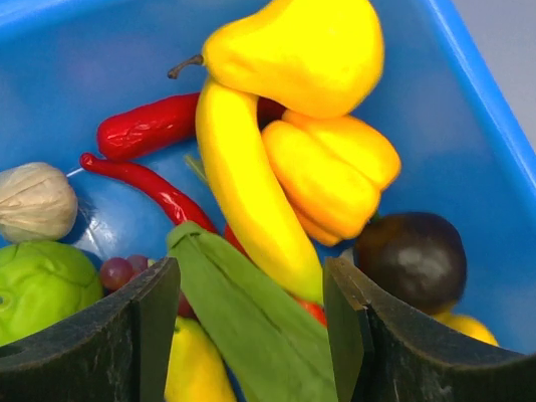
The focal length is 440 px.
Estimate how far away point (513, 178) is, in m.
0.206
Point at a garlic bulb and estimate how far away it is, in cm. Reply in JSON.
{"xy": [28, 205], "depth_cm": 22.8}
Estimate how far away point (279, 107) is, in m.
0.251
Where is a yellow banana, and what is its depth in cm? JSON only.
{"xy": [243, 183], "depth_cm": 22.3}
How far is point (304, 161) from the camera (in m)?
0.241
